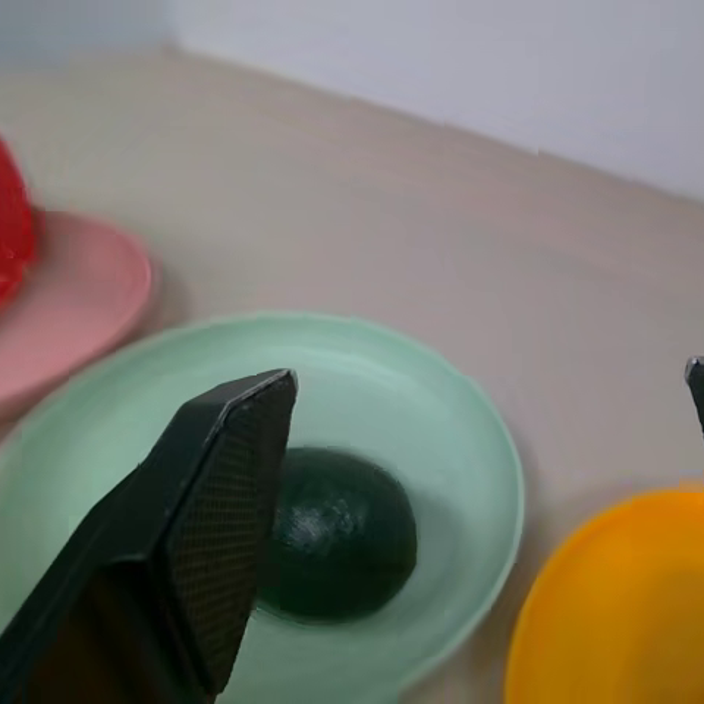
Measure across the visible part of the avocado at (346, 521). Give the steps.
True span ≈ 5.1 cm
Edges: (325, 621), (361, 458)
Span in the image = √((361 - 325)² + (621 - 458)²) = 167 px
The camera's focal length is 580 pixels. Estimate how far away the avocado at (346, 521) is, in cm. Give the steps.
Depth = focal length · true span / span in the image = 580 · 5.1 / 167 = 17.7 cm
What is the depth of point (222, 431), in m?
0.07
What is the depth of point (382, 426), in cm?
25.6
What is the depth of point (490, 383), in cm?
29.2
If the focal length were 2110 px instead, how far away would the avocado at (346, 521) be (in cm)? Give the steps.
Depth = focal length · true span / span in the image = 2110 · 5.1 / 167 = 64.4 cm
